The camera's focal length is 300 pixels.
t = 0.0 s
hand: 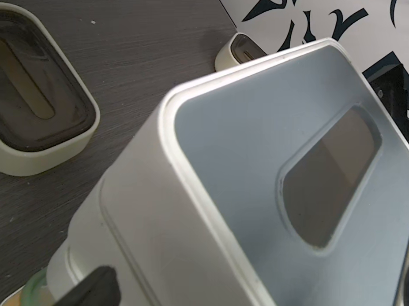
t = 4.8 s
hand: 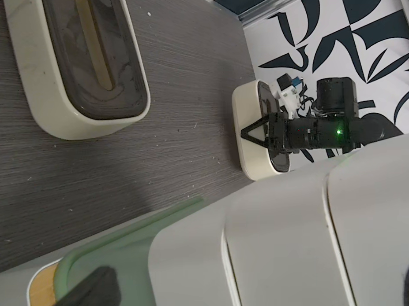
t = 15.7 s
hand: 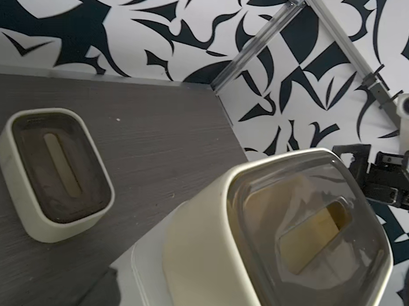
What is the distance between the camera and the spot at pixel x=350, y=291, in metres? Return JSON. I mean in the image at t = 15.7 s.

{"value_m": 0.192}

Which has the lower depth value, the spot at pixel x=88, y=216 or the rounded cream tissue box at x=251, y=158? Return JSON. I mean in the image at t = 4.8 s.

{"value": "spot at pixel x=88, y=216"}

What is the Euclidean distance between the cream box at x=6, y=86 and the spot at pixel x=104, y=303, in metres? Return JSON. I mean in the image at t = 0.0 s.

{"value_m": 0.362}

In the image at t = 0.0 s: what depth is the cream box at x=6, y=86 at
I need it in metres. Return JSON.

{"value_m": 0.382}

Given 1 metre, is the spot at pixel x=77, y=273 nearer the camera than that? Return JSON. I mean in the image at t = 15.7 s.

{"value": true}

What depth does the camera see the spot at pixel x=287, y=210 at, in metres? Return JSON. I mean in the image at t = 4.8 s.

{"value_m": 0.146}

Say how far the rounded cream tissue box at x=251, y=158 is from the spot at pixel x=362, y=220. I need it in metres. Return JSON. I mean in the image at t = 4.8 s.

{"value_m": 0.478}

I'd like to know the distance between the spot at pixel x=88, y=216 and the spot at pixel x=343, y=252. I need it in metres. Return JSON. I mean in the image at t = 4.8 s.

{"value_m": 0.324}

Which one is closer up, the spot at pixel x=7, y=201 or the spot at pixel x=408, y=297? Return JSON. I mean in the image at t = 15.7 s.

{"value": "spot at pixel x=408, y=297"}

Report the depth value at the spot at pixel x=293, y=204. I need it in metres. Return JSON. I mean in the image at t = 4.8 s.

{"value_m": 0.145}

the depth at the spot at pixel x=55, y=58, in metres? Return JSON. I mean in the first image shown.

{"value_m": 0.425}

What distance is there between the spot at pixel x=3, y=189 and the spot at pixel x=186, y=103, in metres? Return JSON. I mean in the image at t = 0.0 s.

{"value_m": 0.384}

